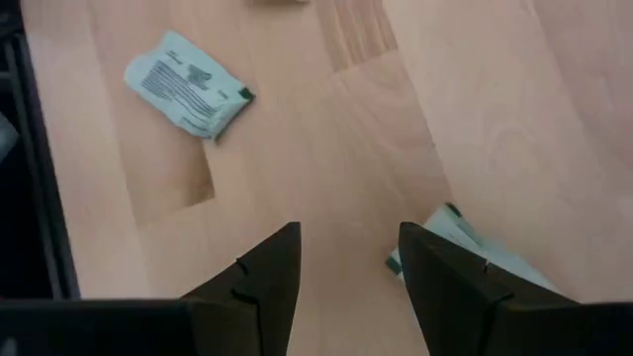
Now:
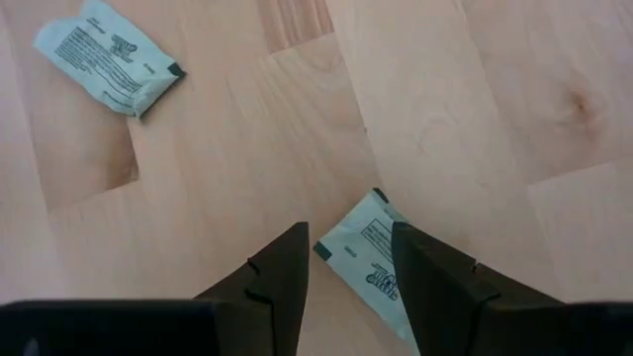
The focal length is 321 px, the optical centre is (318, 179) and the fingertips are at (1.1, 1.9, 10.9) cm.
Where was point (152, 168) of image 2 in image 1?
[227, 185]
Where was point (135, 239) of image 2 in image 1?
[213, 251]
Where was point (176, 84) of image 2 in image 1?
[246, 107]
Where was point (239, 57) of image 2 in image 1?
[305, 78]
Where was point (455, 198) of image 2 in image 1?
[532, 212]
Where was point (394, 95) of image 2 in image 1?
[462, 108]
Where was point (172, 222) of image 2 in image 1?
[246, 236]
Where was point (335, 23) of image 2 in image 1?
[399, 39]
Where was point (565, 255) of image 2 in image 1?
out of view
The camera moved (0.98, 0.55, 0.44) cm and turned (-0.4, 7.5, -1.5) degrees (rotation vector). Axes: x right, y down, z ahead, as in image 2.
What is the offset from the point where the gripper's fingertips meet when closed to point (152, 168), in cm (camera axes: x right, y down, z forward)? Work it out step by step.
Match in image 1: (227, 185)
Lens distortion: small
Without the rotation = (227, 185) rotated by (0.4, -7.5, 1.5) degrees = (179, 180)
Shift in x = 179 − 152 = 27 px
Pixels from centre = 179 − 318 = -139 px
Depth = (focal length × move right − pixels from centre × move ahead) ÷ shift = (321 × 0.98 − (-139) × 0.44) ÷ 27 = (314.58 − (-61.16)) ÷ 27 = 375.74 ÷ 27 = 13.9 cm
Right of the camera = (x − centre x) × depth ÷ focal length = (152 − 318) × 13.9 ÷ 321 = -7.2 cm
Down from the camera = (y − centre y) × depth ÷ focal length = (168 − 179) × 13.9 ÷ 321 = -0.5 cm
From the fingertips = (right, down, depth) − fingertips = (-7.2, -0.5, 13.9) − (1.1, 1.9, 10.9) = (-8.3, -2.4, 3.0) cm
Would closing now pinch that exact spot? no
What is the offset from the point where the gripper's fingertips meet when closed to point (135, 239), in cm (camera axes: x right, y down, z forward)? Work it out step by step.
Match in image 1: (213, 251)
Lens distortion: small
Without the rotation = (213, 251) rotated by (0.4, -7.5, 1.5) degrees = (162, 249)
Shift in x = 162 − 135 = 27 px
Pixels from centre = 162 − 318 = -156 px
Depth = (focal length × move right − pixels from centre × move ahead) ÷ shift = (321 × 0.98 − (-156) × 0.44) ÷ 27 = (314.58 − (-68.64)) ÷ 27 = 383.22 ÷ 27 = 14.2 cm
Right of the camera = (x − centre x) × depth ÷ focal length = (135 − 318) × 14.2 ÷ 321 = -8.1 cm
Down from the camera = (y − centre y) × depth ÷ focal length = (239 − 179) × 14.2 ÷ 321 = 2.7 cm
From the fingertips = (right, down, depth) − fingertips = (-8.1, 2.7, 14.2) − (1.1, 1.9, 10.9) = (-9.2, 0.8, 3.3) cm
Would closing now pinch that exact spot? no
